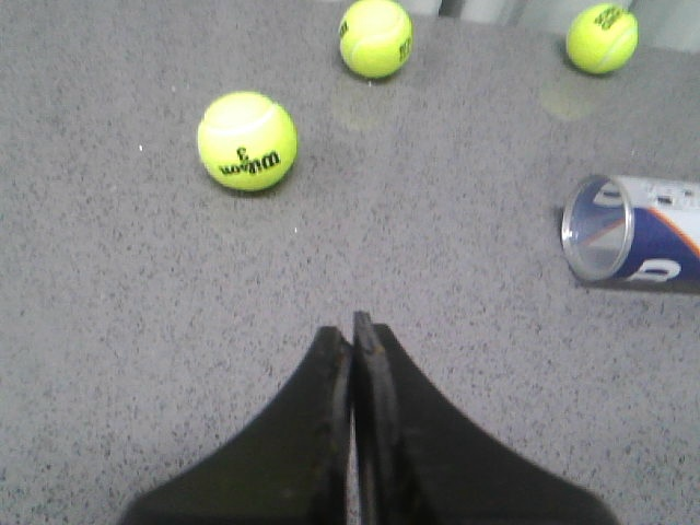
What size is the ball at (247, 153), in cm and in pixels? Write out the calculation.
True size ≈ 6.3 cm
Edges: (247, 92), (247, 190)
Size in pixels = 190 − 92 = 98 px
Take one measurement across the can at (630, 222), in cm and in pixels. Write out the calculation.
True size ≈ 6.8 cm
Edges: (629, 280), (632, 178)
Size in pixels = √((632 − 629)² + (280 − 178)²) = 102 px
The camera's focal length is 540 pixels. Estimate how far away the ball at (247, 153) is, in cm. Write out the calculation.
Distance = focal length × true size ÷ size in pixels = 540 × 6.3 ÷ 98 = 34.7 cm
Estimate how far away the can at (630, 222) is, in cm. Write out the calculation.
Distance = focal length × true size ÷ size in pixels = 540 × 6.8 ÷ 102 = 36.0 cm
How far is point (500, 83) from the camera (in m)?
0.523
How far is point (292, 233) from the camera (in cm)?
36.9
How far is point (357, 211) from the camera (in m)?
0.392
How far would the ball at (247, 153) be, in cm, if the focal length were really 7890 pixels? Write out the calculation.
Distance = focal length × true size ÷ size in pixels = 7890 × 6.3 ÷ 98 = 507.2 cm
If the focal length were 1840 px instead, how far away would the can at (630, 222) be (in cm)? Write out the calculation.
Distance = focal length × true size ÷ size in pixels = 1840 × 6.8 ÷ 102 = 122.7 cm
